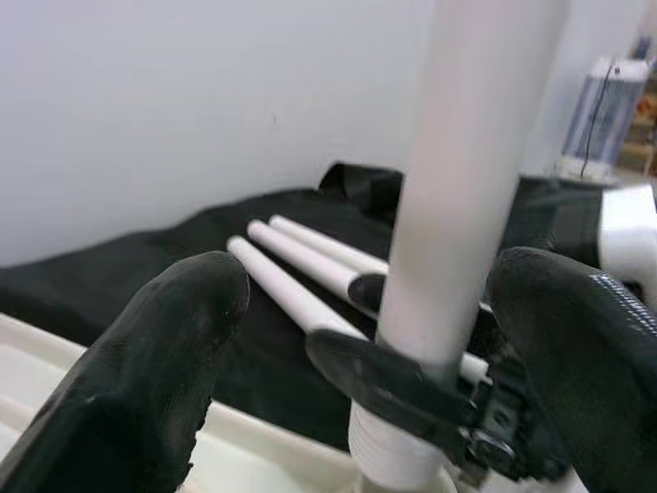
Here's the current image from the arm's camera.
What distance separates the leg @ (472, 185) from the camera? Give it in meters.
0.138 m

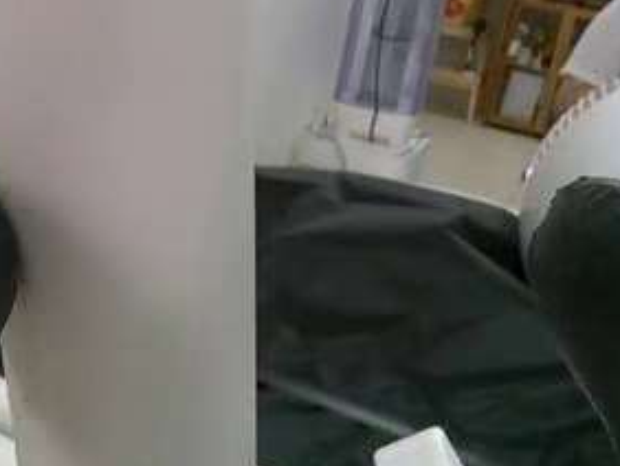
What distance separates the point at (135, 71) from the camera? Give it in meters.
0.086 m

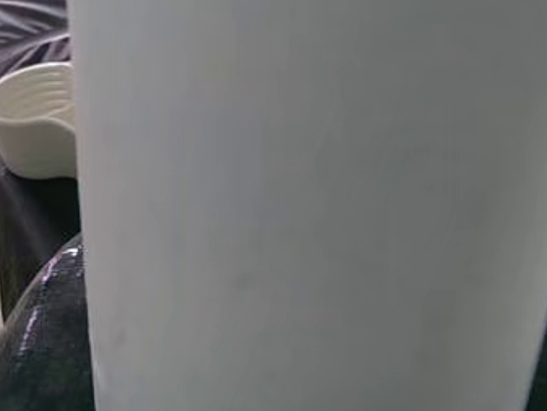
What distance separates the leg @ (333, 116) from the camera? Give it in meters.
0.052 m

